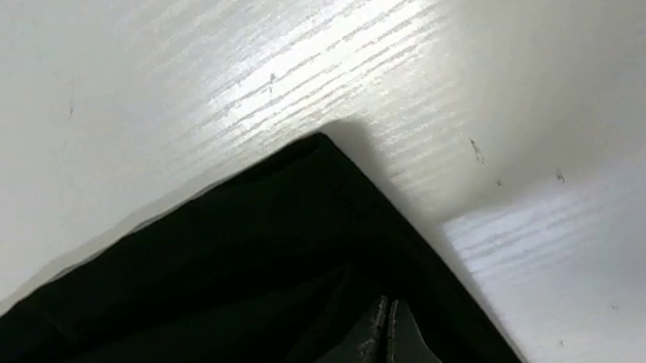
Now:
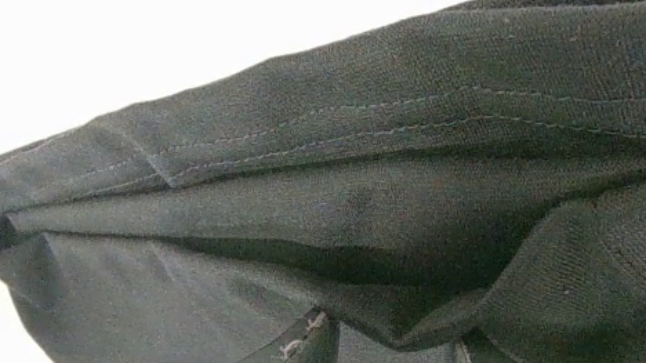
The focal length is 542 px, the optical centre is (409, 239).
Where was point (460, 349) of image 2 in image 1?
on the gripper
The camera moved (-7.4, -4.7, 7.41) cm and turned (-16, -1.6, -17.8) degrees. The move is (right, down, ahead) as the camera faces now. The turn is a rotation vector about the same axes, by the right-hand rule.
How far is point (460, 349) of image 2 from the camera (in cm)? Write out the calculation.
Same point in image 1: it moves with the camera, so can't triangulate
Depth ≈ 10.8 cm
